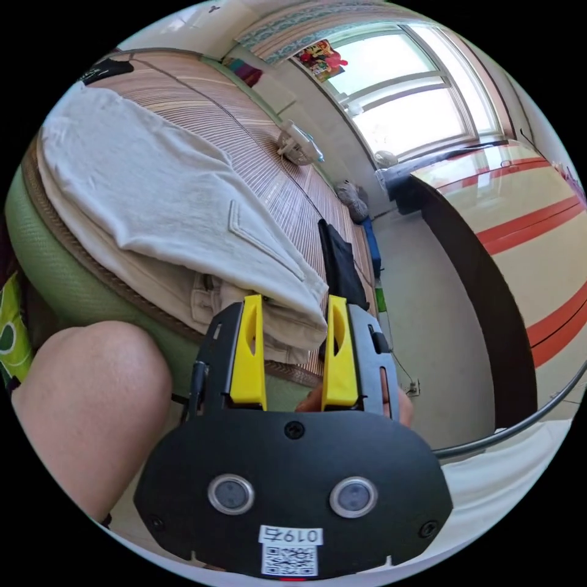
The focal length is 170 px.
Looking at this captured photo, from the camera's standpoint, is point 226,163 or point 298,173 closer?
point 226,163

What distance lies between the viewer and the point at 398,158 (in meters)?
1.558

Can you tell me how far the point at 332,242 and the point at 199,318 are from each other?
70.7 centimetres

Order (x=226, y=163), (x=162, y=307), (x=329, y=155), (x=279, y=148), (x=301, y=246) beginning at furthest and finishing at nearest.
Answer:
(x=329, y=155), (x=279, y=148), (x=301, y=246), (x=226, y=163), (x=162, y=307)

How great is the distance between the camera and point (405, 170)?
4.180 feet

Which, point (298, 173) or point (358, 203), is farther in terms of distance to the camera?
point (358, 203)

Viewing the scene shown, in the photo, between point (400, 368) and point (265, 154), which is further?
point (400, 368)

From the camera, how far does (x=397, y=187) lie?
4.826ft

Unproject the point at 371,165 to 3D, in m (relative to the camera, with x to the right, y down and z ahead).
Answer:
(0.963, -1.640, 1.627)

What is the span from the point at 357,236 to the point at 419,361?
1.308 metres

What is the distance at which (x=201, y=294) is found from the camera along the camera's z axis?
275mm

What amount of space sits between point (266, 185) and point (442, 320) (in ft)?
5.107

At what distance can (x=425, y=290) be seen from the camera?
1.323 m

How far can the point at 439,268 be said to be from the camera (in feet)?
4.232

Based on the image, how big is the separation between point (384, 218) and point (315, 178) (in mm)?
1407

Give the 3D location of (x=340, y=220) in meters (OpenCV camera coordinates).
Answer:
(0.390, -0.649, 1.319)

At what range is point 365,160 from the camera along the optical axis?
5.204ft

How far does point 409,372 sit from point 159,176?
171.8 centimetres

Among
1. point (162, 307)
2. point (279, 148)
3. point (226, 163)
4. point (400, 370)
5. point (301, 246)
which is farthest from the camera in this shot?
point (400, 370)

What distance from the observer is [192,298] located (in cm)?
26.5

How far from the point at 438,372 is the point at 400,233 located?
161.9 centimetres

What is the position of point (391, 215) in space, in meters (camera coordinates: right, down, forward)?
(1.369, -1.164, 2.035)

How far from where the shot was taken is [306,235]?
700mm
